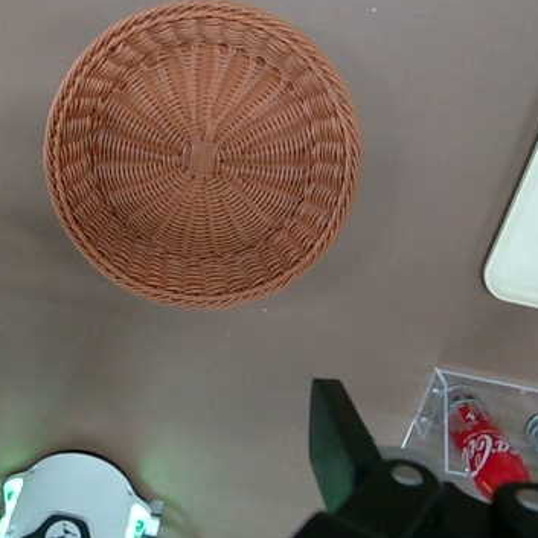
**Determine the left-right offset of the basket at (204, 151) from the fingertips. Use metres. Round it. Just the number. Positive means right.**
0.03

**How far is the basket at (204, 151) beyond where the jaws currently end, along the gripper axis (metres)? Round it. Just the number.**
0.43

